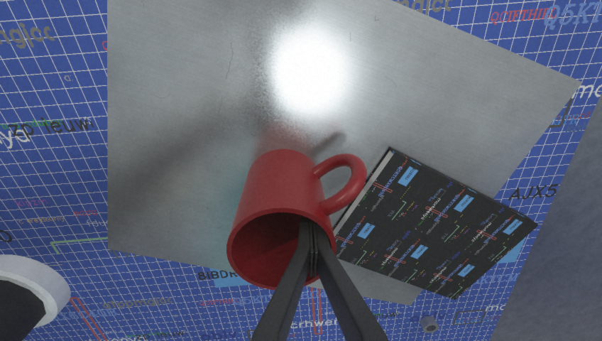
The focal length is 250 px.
my fingertips and the book at (x=426, y=227), less than 30 centimetres apart? Answer yes or no.
Answer:
Yes
Give the end-effector-frame move to the nut at (x=429, y=324), all three parts. Answer in cm.
Answer:
To touch the nut at (x=429, y=324), the robot must shift its gripper 15.7 centimetres to the right, 20.8 centimetres down and 6.2 centimetres forward.
Determine whether point (x=328, y=94) is within 5 centimetres of the end-effector fingertips. Answer yes or no.
Answer:
No
I want to touch the mug at (x=285, y=192). How should I move, in my own frame (cm)?
Answer:
Seen from the gripper's frame, the fingertips reach the mug at (x=285, y=192) by moving 1.7 centimetres to the left, 3.3 centimetres up and 0.7 centimetres back.
Report the distance point (x=564, y=104) lies ahead of the fingertips along the gripper's heading. Answer in cm.
Answer:
In the gripper's forward direction, the gap from the tips to point (x=564, y=104) measures 7.5 centimetres.
Which direction along each gripper axis, and how far, to get the fingertips on point (x=223, y=94) (cm)?
Answer:
Using the gripper's own axes, the move from the fingertips to point (x=223, y=94) is 6.7 centimetres to the left, 7.8 centimetres up and 6.3 centimetres forward.
what in-plane offset gets the end effector aligned with point (x=564, y=104) in the wrist cam view
Answer in cm.
Answer:
Relative to where the gripper currently aims, point (x=564, y=104) lies 21.3 centimetres to the right and 6.8 centimetres up.
